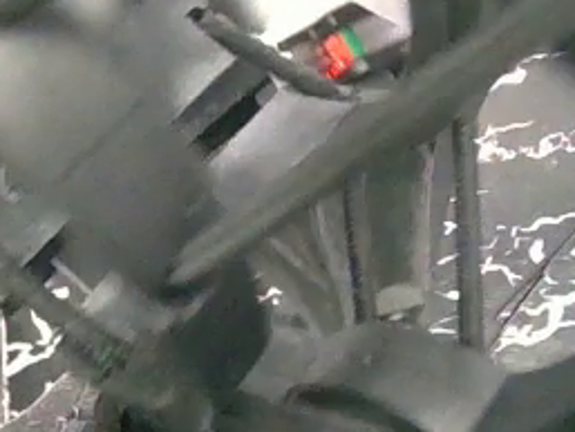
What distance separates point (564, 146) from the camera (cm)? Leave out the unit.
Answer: 48.6
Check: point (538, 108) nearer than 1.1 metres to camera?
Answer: Yes.
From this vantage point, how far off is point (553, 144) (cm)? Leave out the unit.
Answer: 48.8
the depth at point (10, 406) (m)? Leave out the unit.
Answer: 0.491
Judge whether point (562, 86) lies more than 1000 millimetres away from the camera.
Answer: No.
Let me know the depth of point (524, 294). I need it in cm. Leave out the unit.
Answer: 45.2
